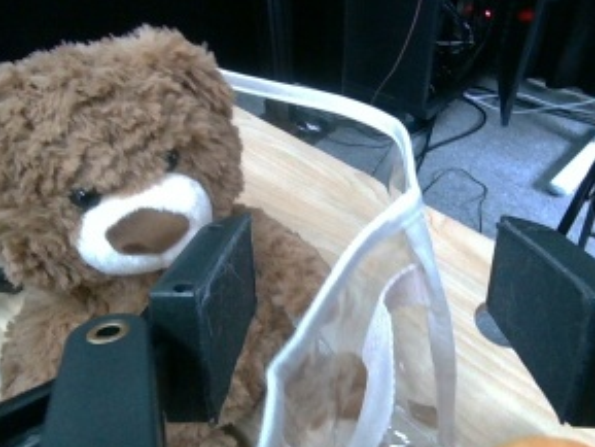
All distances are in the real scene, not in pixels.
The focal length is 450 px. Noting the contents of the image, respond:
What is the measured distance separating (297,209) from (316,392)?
0.848ft

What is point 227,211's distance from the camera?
9.61 inches

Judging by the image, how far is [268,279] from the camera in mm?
281

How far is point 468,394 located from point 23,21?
1.161m

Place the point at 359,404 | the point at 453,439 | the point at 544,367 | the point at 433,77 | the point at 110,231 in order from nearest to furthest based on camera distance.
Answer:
the point at 544,367 < the point at 110,231 < the point at 359,404 < the point at 453,439 < the point at 433,77

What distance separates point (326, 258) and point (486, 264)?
0.155m

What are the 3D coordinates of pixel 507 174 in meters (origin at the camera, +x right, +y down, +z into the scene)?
(0.720, -0.169, 1.483)

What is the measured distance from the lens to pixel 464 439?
0.303 m

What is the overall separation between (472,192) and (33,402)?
1.492 metres

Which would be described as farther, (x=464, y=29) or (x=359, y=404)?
(x=464, y=29)

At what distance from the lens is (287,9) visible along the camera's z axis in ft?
4.636

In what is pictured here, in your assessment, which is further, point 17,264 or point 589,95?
point 589,95

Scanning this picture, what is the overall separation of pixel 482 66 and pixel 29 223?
77.16 inches

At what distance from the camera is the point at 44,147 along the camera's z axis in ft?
0.633

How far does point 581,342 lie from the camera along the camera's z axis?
67mm

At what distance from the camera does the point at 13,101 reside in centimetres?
19.8

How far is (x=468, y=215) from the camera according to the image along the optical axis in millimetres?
1346

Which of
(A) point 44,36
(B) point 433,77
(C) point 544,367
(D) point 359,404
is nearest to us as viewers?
(C) point 544,367

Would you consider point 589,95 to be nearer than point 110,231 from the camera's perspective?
No

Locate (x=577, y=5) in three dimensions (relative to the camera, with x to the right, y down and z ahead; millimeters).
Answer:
(1058, -825, 1615)

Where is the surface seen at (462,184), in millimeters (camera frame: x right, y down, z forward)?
(550, -130, 1454)

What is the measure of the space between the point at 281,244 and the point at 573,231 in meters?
1.272

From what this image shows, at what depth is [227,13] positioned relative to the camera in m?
1.433
